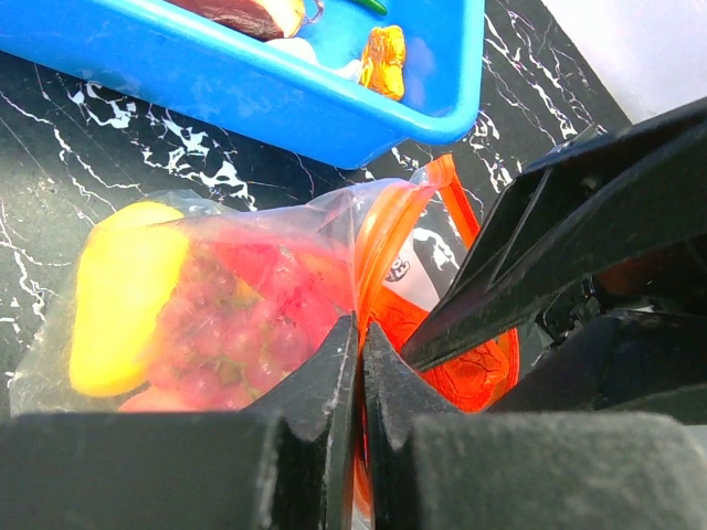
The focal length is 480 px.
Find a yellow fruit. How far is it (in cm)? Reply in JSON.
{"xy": [135, 248], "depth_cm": 27.3}
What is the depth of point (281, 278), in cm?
21.1
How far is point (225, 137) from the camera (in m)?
0.37
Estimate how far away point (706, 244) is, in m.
0.13
